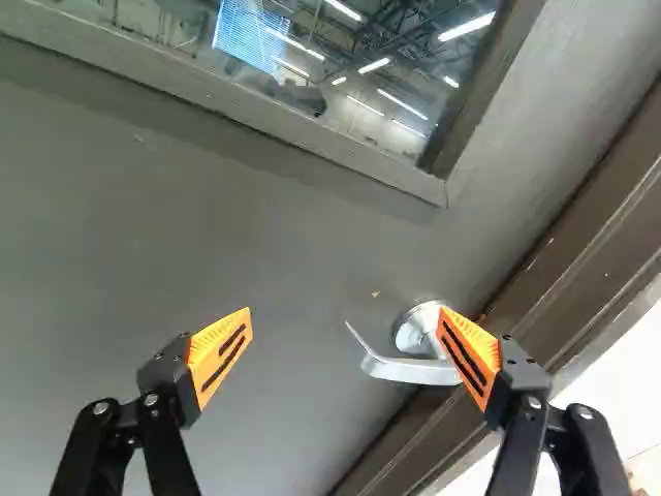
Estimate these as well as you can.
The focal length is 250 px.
What's the extra depth of the silver lever handle at x=399, y=368 beyond the grey door at x=207, y=218?
[1] 22 mm
[2] 50 mm
[3] 33 mm
[3]
In three-dimensional space, how far apart are pixel x=507, y=442 and the silver lever handle at x=399, y=368?
[1] 14 mm
[2] 30 mm
[3] 65 mm
[4] 142 mm
[4]
From where the camera stands, is pixel x=153, y=254 or pixel x=537, y=417 closer?
[1] pixel x=153, y=254
[2] pixel x=537, y=417
[2]
What is the depth value of pixel x=365, y=259?
[1] 828 mm
[2] 130 mm
[3] 447 mm
[4] 241 mm
[4]
Please give distance of pixel x=365, y=259 from the grey door at x=207, y=218.
[1] 78 mm
[2] 142 mm
[2]
ok so pixel x=507, y=442 and pixel x=499, y=290, which one is further away from the camera in this shot
[1] pixel x=499, y=290
[2] pixel x=507, y=442
[1]
